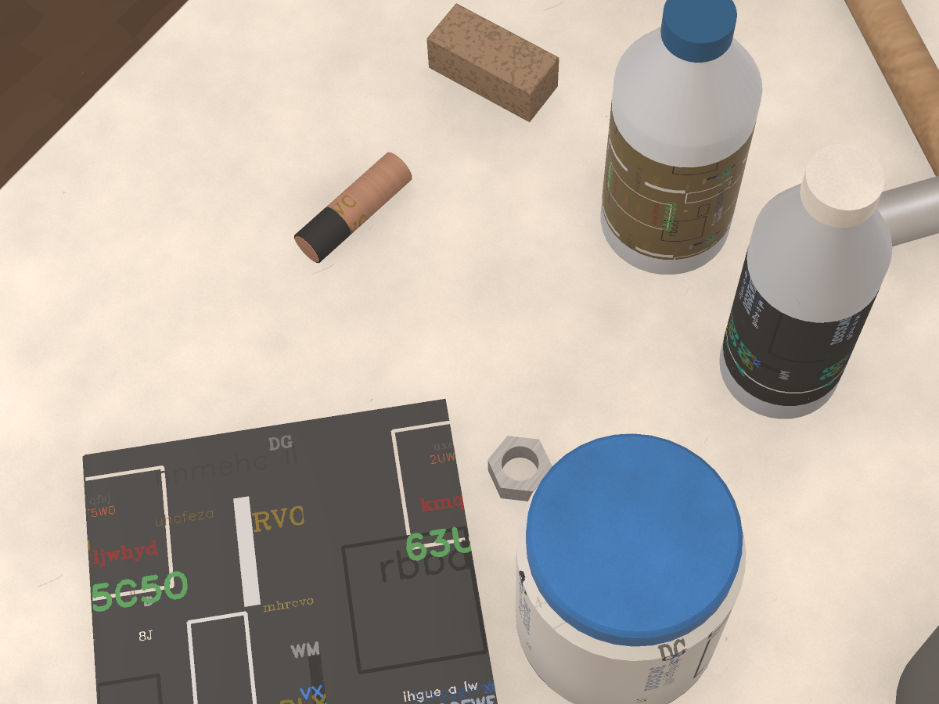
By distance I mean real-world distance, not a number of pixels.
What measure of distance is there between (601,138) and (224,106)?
7.70 inches

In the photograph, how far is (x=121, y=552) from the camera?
0.718 metres

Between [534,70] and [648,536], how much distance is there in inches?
11.56

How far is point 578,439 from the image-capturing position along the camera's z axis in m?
0.752

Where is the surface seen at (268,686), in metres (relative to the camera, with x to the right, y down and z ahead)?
(-0.086, 0.143, 0.690)

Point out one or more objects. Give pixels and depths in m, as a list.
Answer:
- box [493, 62]: 0.815 m

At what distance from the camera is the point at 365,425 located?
742mm

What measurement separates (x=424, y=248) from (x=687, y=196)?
5.61 inches

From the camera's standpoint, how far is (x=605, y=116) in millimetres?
831

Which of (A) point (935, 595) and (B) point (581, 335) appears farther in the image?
(B) point (581, 335)

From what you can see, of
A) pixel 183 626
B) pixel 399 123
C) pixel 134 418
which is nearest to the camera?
pixel 183 626

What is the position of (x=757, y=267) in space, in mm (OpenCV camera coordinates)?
(118, -35, 663)

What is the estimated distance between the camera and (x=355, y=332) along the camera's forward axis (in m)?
0.779

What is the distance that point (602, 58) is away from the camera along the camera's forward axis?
84.7 centimetres

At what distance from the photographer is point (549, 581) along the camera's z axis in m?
0.606

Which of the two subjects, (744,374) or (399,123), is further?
(399,123)

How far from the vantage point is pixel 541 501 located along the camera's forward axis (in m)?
0.620

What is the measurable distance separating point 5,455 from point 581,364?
274 millimetres
